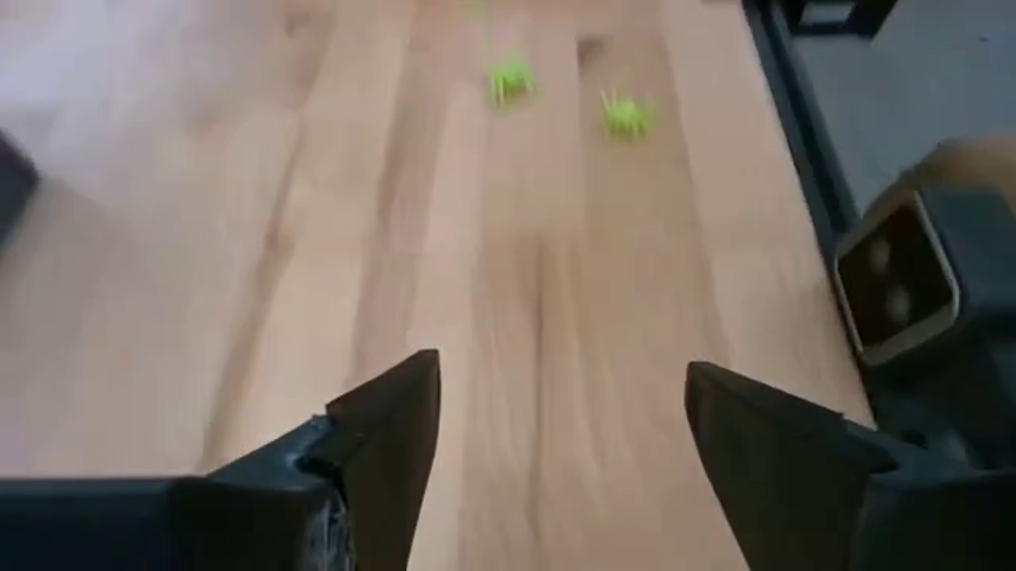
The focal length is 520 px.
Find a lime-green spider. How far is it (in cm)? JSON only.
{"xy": [513, 84], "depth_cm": 26.4}
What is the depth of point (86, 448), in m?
0.181
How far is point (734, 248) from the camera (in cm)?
20.7
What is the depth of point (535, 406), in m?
0.180
